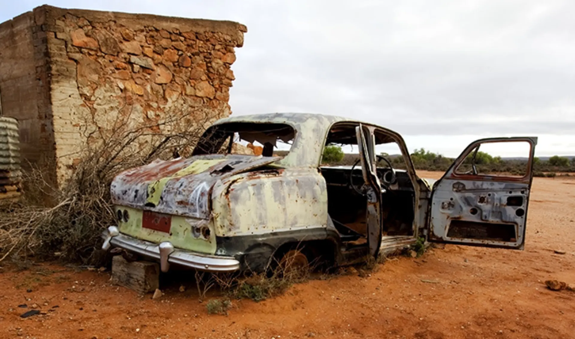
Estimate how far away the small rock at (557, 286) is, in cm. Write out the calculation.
Edges: (545, 285), (566, 285)
Physical span ≈ 21.3 cm
Apparent span = 566 - 545 = 21 px
Focal length ≈ 440 px
Distance from the camera = focal length * physical span / apparent span = 440 * 21.3 / 21 = 446.3 cm
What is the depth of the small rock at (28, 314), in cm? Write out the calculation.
Edges: (20, 316), (40, 311)
Physical span ≈ 16.2 cm
Apparent span = sqrt((40 - 20)^2 + (316 - 311)^2) = 21 px
Distance from the camera = focal length * physical span / apparent span = 440 * 16.2 / 21 = 339.4 cm
